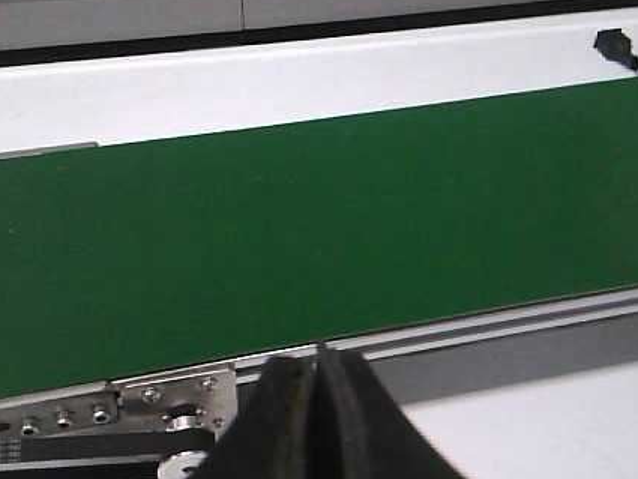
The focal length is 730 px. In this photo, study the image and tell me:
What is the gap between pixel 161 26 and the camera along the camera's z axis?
57.2 cm

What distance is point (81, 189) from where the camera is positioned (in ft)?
1.26

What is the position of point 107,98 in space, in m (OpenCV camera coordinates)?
(-0.156, -0.104, 0.540)

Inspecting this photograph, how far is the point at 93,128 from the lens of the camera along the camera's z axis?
517 millimetres

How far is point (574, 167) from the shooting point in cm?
40.4

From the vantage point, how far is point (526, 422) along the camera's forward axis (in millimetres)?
377

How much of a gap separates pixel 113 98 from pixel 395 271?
290 millimetres

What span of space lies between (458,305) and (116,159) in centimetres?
19.8

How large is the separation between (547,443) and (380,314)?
0.11m

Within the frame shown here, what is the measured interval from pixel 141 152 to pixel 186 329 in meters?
0.12

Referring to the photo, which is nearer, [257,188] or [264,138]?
[257,188]

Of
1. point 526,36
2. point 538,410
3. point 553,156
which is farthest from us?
point 526,36

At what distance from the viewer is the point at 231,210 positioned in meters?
0.38

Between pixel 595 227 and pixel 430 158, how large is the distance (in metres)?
0.09

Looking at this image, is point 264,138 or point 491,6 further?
point 491,6

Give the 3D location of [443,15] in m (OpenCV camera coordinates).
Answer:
(0.105, -0.188, 0.621)

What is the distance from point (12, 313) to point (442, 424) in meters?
0.21

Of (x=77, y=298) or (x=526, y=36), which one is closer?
(x=77, y=298)

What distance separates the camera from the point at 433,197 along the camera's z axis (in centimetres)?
38.7

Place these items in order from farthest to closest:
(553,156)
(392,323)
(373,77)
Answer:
1. (373,77)
2. (553,156)
3. (392,323)

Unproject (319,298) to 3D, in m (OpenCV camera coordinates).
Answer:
(0.000, 0.027, 0.341)

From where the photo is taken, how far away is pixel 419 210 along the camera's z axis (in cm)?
38.0

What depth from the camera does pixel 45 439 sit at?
301 millimetres
